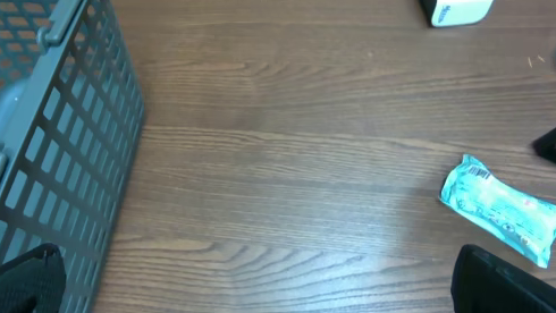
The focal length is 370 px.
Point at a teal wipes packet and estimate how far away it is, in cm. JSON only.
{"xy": [524, 220], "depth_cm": 40.3}
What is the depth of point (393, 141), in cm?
51.4
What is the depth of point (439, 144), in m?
0.506
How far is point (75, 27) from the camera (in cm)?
29.5
